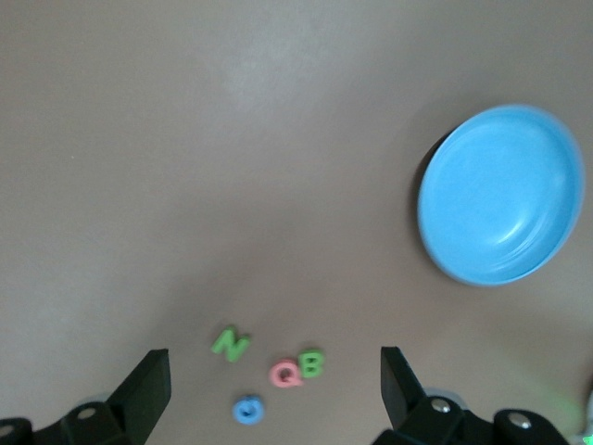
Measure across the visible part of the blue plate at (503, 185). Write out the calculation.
True size: about 20.3 cm
Edge pixels: (458, 280), (543, 112)
Size in pixels = sqrt((543 - 458)^2 + (280 - 112)^2) = 188 px
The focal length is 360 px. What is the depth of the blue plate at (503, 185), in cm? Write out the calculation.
Depth = focal length * true size / size in pixels = 360 * 20.3 / 188 = 38.9 cm
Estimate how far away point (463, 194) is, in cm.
40.9
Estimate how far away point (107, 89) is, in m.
0.334
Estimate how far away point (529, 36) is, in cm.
38.9
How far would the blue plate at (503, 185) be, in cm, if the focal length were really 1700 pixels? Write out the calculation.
Depth = focal length * true size / size in pixels = 1700 * 20.3 / 188 = 183.6 cm
